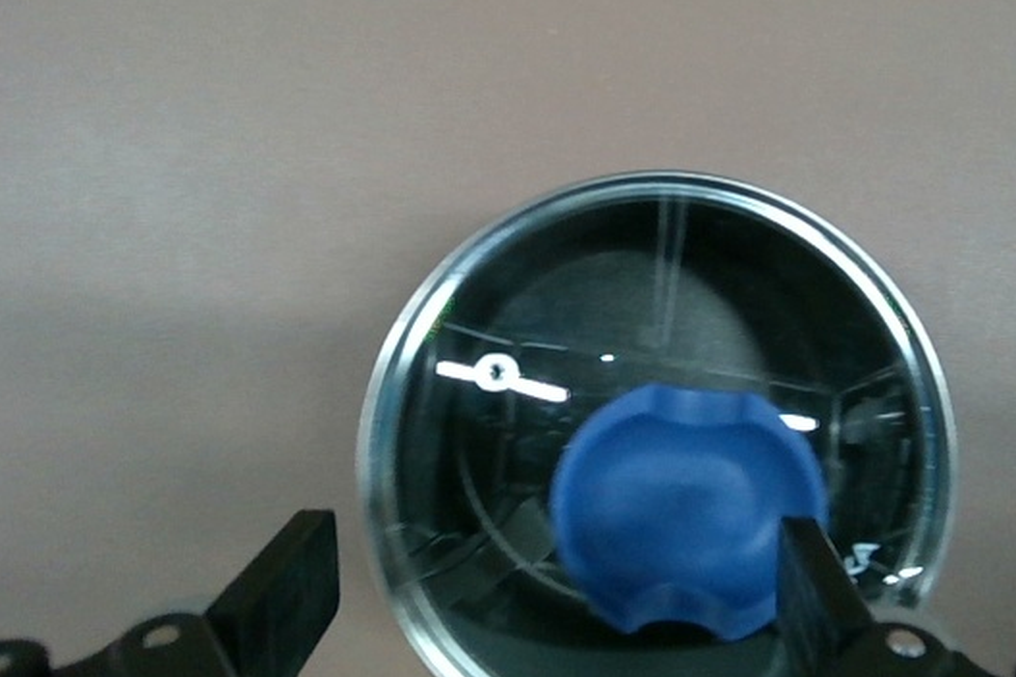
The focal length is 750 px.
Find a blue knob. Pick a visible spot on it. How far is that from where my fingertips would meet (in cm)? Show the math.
Where the fingertips would meet: pixel (558, 559), depth ~ 16.4 cm
Blue knob: pixel (687, 502), depth ~ 16.7 cm
Ahead = object depth - fingertip depth = 16.7 - 16.4 = 0.3 cm
Right of the fingertips ~ 2.9 cm
Down from the fingertips ~ -1.2 cm
Straight-line distance = sqrt(ahead**2 + right**2 + down**2) = sqrt(0.3**2 + 2.9**2 + (-1.2)**2) = 3.2 cm
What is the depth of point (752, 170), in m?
0.305
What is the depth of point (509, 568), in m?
0.279
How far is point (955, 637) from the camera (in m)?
0.295
